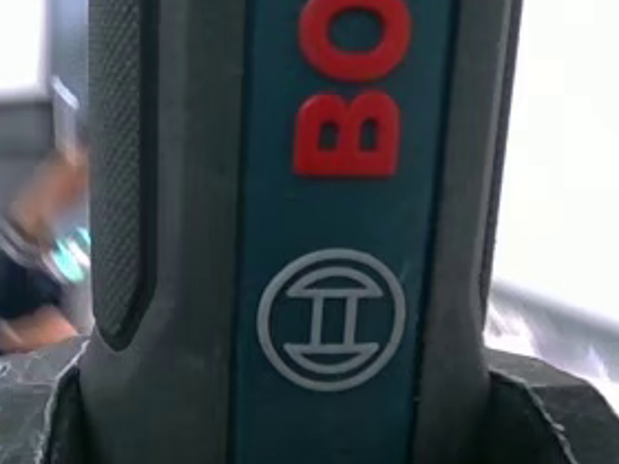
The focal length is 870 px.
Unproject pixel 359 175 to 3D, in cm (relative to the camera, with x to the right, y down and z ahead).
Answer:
(0.3, -0.4, 6.4)

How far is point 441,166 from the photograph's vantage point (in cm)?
6.6

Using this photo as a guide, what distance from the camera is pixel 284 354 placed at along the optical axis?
0.066 meters

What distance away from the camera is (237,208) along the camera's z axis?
63 mm

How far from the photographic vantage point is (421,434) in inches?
2.88

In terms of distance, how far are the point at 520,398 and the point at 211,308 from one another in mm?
30

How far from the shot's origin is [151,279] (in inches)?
2.60

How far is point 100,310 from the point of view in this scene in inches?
2.77

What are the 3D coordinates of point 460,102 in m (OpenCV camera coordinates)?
(0.011, -0.010, 0.066)

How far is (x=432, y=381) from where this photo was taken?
0.236 ft

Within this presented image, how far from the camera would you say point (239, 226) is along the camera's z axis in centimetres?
6.3

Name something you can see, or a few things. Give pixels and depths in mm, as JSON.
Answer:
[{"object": "screwdriver", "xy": [308, 186], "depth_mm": 63}]

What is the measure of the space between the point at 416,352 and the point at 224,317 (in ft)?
0.052
